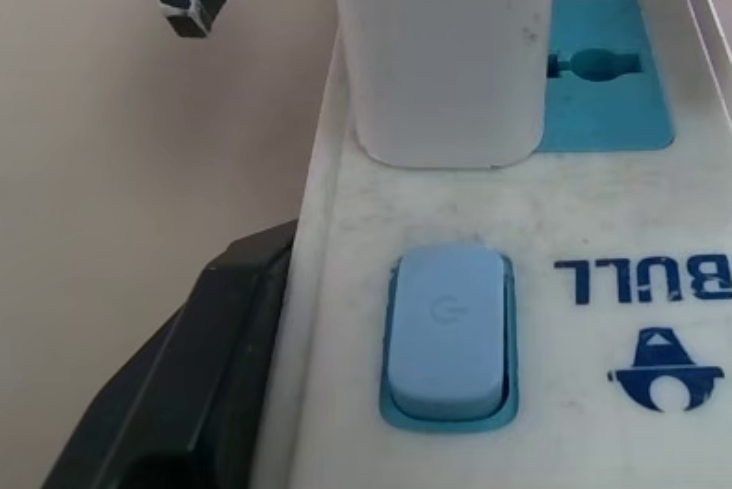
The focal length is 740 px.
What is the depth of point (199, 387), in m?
0.064
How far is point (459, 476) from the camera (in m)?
0.065
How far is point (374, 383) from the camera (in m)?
0.071
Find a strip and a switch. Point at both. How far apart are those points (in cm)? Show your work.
Strip: at (680, 354), depth ≈ 7.2 cm
Switch: at (450, 339), depth ≈ 7.1 cm
Difference across the image ≈ 2.3 cm
Depth difference = 7.2 - 7.1 = 0.1 cm
Distance = √(difference across the image² + depth difference²) = √(2.3² + 0.1²) = 2.3 cm
